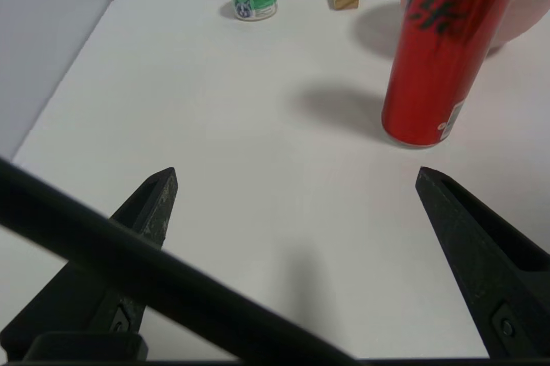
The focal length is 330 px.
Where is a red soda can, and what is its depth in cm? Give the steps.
Position in the image: (428, 75)
Endpoints: (397, 47), (474, 80)
Size in pixels = √((474 - 397)² + (80 - 47)²) = 84 px
True size ≈ 5.7 cm
Depth = focal length × true size / size in pixels = 330 × 5.7 / 84 = 22.4 cm
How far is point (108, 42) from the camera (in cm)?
44.4
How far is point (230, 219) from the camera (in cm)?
23.9
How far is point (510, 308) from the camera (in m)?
0.076
